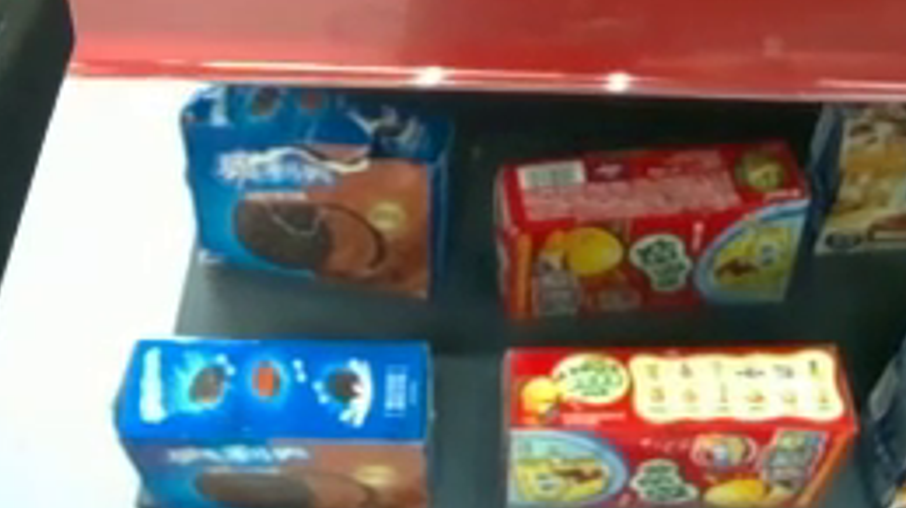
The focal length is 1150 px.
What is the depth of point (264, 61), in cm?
24.8
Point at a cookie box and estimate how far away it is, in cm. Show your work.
Pixel: (641, 425)
Opposite edges: (508, 429), (855, 429)
Apparent span = 855 - 508 = 347 px
Actual span ≈ 14.8 cm
Distance = focal length × actual span / apparent span = 1150 × 14.8 / 347 = 49.0 cm
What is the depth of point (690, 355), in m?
0.507
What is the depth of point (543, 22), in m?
0.241
